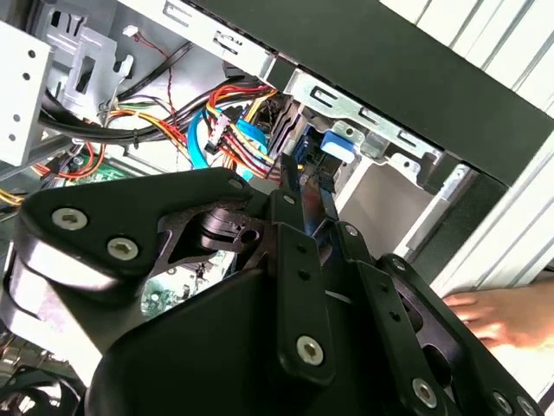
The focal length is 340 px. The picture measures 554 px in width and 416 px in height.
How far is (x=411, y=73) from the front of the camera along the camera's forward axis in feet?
0.478

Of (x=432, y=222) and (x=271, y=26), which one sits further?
(x=432, y=222)

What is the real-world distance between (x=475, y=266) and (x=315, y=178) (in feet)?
1.111

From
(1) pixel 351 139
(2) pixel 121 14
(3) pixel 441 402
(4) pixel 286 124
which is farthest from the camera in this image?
(2) pixel 121 14

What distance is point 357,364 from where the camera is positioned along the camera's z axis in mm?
75

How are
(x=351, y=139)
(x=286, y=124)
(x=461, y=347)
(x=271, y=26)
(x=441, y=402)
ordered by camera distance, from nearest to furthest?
(x=441, y=402)
(x=461, y=347)
(x=271, y=26)
(x=351, y=139)
(x=286, y=124)

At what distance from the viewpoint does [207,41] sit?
0.142 metres

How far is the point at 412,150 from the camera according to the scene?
164 millimetres

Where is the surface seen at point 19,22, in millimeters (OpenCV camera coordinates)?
(-114, -82, 151)

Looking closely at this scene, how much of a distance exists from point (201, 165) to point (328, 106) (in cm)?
6.6

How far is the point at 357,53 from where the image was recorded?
14.2 cm

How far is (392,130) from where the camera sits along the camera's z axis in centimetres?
16.0

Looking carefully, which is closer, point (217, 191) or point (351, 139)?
point (217, 191)

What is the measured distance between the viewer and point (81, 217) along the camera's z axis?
0.231 ft

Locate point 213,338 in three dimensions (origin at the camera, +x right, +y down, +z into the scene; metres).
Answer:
(-0.012, 0.026, 0.066)

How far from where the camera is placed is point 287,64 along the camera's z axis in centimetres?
14.7

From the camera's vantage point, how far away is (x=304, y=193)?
0.501 feet

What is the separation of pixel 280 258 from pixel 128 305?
3.5 centimetres

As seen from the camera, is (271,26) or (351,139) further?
(351,139)

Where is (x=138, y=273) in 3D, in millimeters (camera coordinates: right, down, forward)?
(-27, 13, 67)

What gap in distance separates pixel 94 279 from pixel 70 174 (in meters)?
0.267

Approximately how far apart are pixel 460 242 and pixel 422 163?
47mm

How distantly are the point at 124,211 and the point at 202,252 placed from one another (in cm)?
3.5
